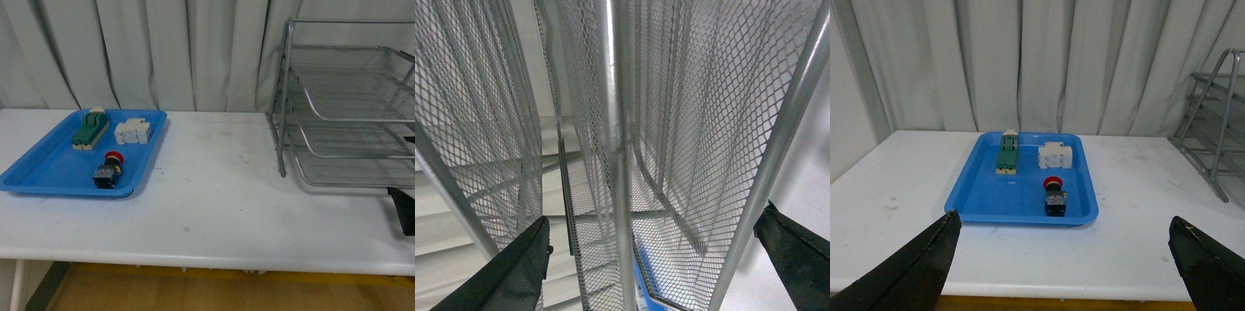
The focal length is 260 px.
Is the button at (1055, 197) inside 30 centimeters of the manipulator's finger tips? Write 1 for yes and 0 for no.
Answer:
0
